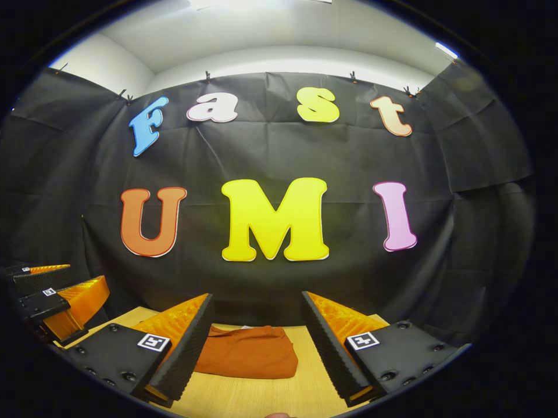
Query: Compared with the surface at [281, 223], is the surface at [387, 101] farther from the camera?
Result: Yes.
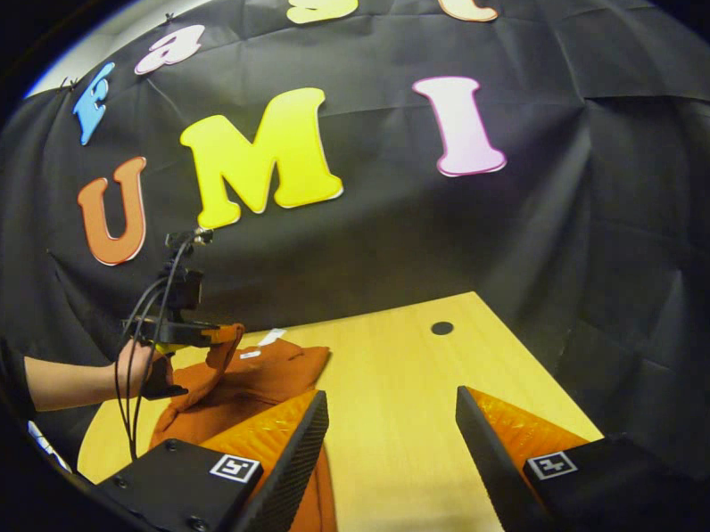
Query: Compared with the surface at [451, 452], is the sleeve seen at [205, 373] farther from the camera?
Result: Yes.
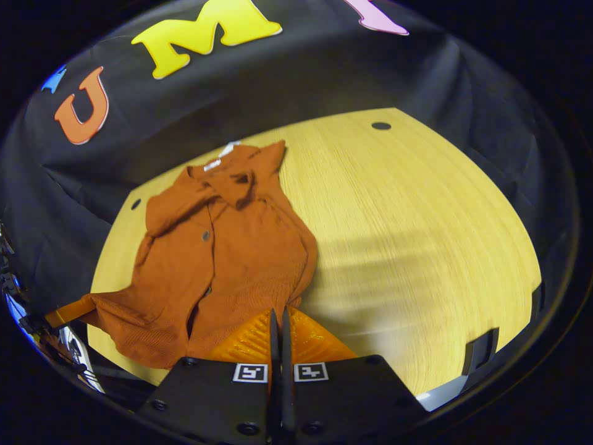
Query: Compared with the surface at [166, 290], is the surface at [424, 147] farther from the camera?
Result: Yes.
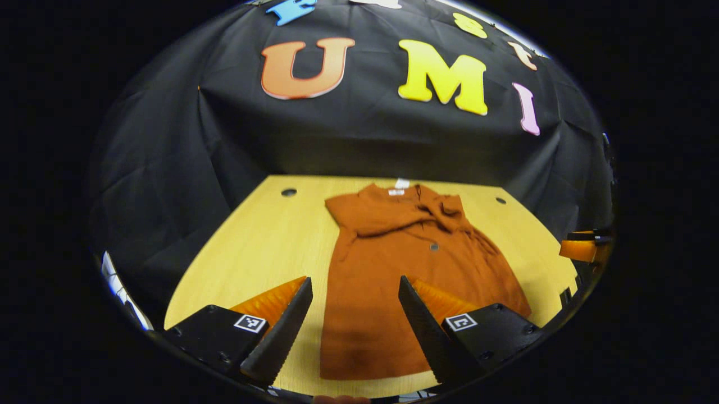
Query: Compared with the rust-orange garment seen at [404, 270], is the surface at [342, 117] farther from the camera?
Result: Yes.
